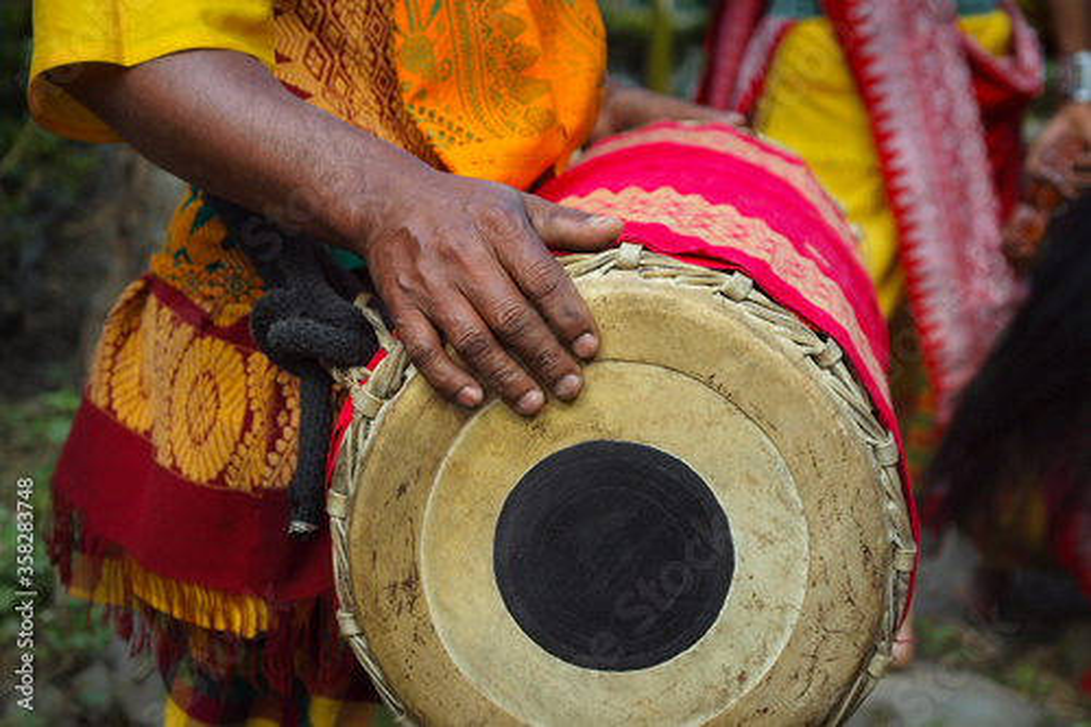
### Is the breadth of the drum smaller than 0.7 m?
yes

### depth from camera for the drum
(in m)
0.774 m

